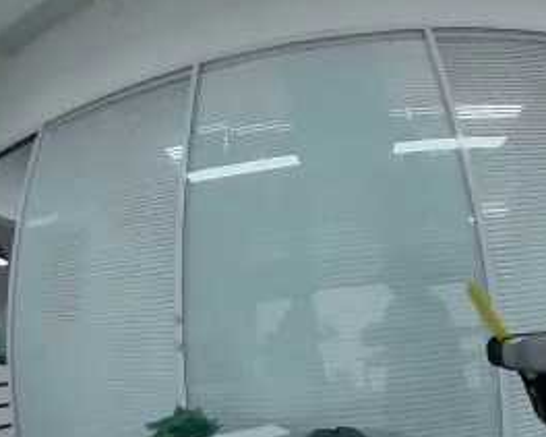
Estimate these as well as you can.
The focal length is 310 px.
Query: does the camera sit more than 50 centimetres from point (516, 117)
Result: yes
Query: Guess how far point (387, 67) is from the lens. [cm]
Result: roughly 127.5 centimetres
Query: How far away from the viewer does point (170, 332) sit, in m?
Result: roughly 1.128 metres
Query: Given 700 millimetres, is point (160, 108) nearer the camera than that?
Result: no
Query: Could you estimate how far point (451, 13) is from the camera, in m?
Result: roughly 1.299 metres
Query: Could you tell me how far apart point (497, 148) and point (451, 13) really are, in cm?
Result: roughly 82.1 centimetres
